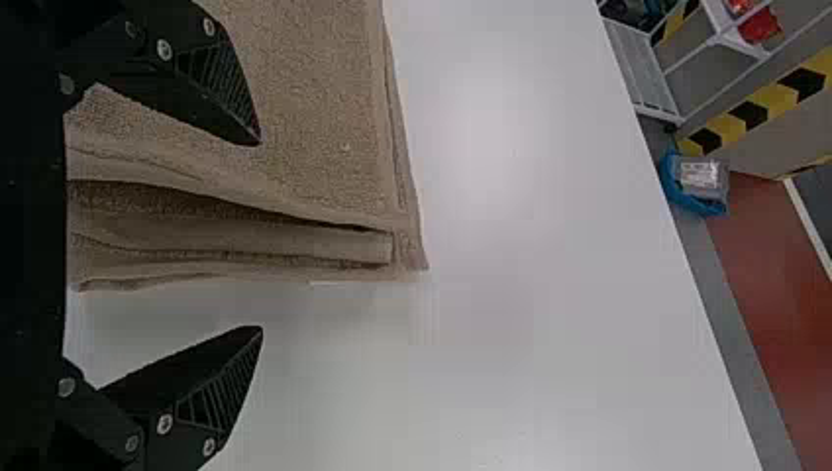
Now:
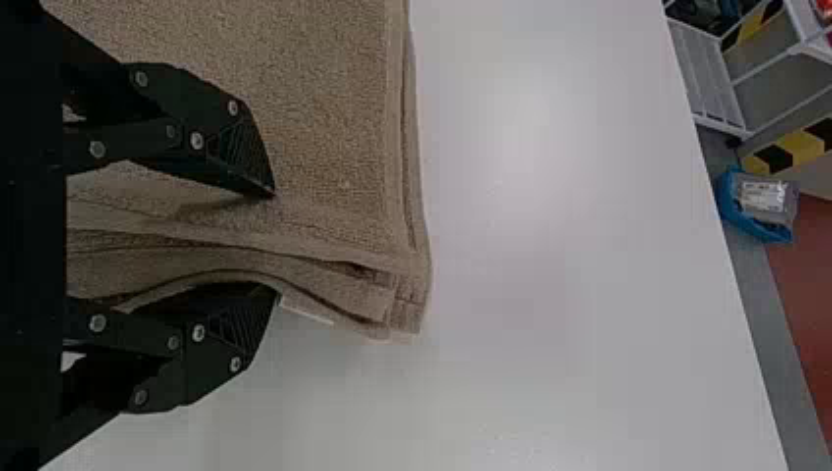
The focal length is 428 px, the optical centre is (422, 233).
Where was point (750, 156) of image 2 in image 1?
[685, 139]
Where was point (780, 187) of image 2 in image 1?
[712, 166]
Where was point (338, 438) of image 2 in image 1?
[360, 368]
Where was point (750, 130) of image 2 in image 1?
[683, 116]
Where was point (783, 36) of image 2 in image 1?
[702, 29]
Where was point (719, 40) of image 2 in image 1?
[648, 35]
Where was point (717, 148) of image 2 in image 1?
[656, 133]
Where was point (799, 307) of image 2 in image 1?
[739, 273]
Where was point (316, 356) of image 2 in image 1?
[335, 302]
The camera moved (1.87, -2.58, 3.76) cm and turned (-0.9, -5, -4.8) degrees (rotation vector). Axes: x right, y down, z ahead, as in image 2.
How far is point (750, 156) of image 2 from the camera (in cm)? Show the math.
Match in image 1: (685, 139)
Lens distortion: small
Without the rotation = (685, 139) rotated by (0.9, 5, 4.8) degrees = (748, 151)
Shift in y = 151 - 156 = -5 px, too small to triangulate
Depth by eye ≈ 181.7 cm
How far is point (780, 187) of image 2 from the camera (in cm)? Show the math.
Match in image 1: (712, 166)
Lens distortion: small
Without the rotation = (712, 166) rotated by (0.9, 5, 4.8) degrees = (776, 182)
Shift in y = 182 - 187 = -5 px, too small to triangulate
Depth by eye ≈ 161.1 cm
